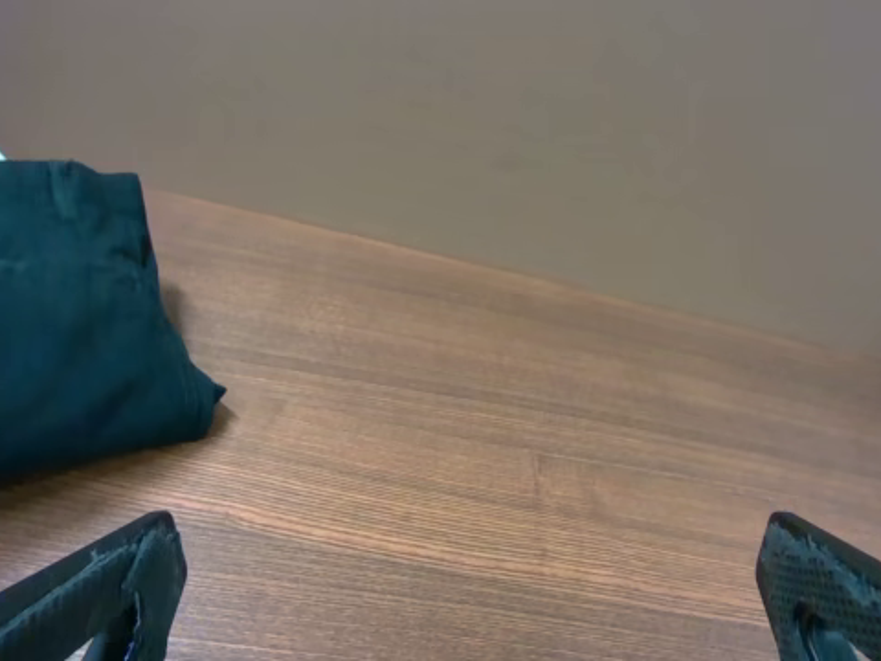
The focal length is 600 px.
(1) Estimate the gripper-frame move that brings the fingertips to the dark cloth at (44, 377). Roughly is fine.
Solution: left by 19 cm, then down by 6 cm, then forward by 15 cm
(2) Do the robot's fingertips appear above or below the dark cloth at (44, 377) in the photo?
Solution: below
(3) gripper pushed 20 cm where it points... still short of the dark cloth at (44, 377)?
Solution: no
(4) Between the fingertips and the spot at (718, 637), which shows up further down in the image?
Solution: the spot at (718, 637)
